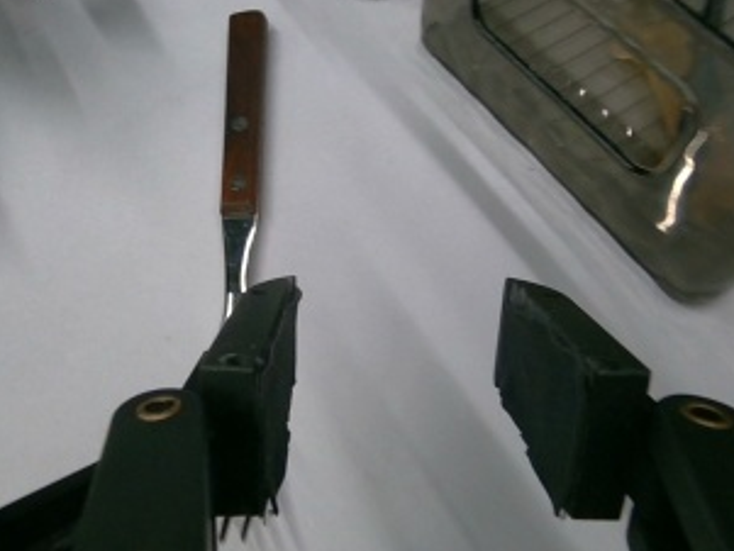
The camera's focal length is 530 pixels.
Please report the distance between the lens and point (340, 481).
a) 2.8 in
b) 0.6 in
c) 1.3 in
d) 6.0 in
d)
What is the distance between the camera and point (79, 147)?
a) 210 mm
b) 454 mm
a)
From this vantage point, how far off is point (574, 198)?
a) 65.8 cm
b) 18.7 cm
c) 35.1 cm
b)
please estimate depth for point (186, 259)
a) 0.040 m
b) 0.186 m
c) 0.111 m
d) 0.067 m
b)
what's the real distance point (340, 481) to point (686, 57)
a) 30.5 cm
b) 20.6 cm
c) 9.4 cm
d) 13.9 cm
d)
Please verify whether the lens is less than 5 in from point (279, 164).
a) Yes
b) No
b)
